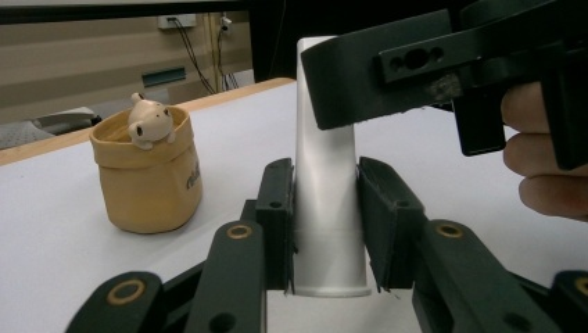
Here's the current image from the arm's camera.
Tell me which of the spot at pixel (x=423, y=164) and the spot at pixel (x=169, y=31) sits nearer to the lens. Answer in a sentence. The spot at pixel (x=423, y=164) is closer to the camera.
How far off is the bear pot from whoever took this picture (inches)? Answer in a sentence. The camera is 8.3 inches from the bear pot.
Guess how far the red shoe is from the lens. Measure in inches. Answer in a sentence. I can't answer that: there isn't a red shoe in the photo.
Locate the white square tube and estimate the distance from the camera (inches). (x=326, y=208), 3.3 inches
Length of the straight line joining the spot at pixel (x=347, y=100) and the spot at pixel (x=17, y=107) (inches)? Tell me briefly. Roughly 58.0 inches in a straight line.
